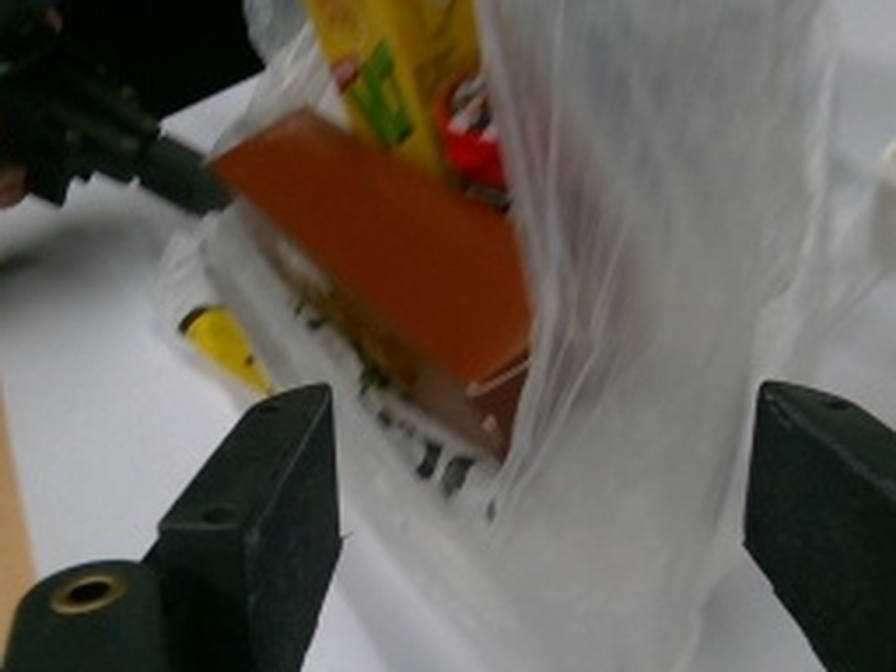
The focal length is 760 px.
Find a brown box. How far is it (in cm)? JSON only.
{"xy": [414, 285], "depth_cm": 21.2}
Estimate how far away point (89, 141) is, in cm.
32.9
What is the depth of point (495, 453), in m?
0.199
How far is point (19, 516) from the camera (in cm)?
27.6
